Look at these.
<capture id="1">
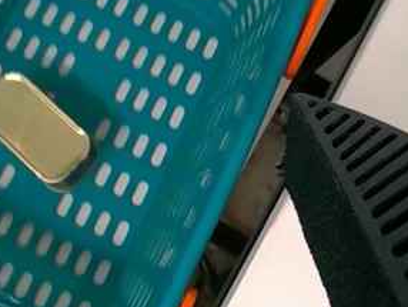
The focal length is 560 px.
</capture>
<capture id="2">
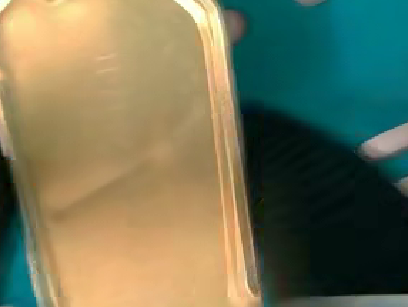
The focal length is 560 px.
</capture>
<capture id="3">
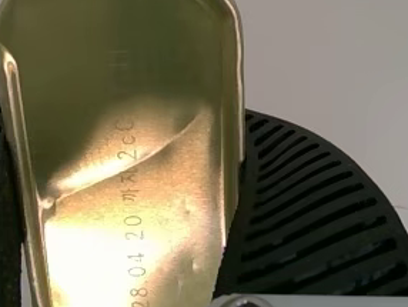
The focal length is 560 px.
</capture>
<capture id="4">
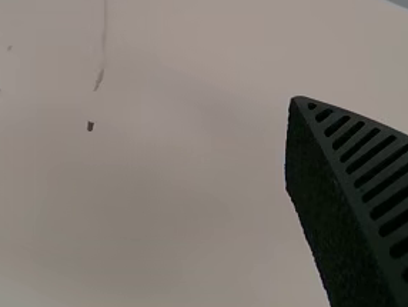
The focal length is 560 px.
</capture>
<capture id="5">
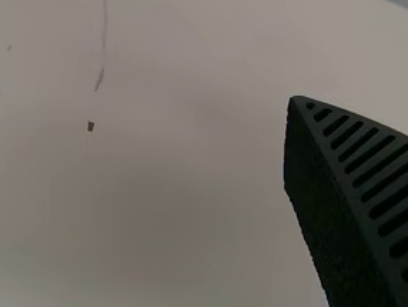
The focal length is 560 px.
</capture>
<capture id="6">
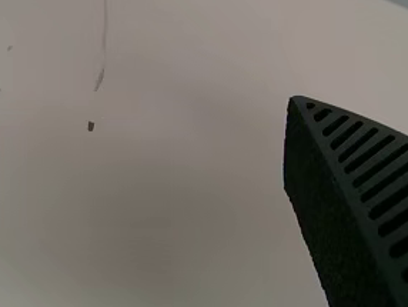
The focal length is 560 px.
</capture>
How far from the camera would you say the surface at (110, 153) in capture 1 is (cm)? 48.2 centimeters
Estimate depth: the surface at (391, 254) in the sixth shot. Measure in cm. 8.5 centimeters
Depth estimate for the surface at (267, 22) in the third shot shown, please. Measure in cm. 25.4 centimeters
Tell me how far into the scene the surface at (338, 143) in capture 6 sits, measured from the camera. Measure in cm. 10.9 centimeters
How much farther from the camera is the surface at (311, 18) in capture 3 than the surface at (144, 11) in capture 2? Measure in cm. 15.3 centimeters
